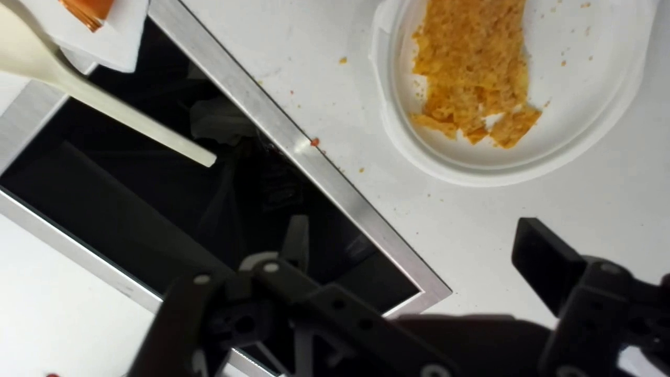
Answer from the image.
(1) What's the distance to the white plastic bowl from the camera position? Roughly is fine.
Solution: 22 cm
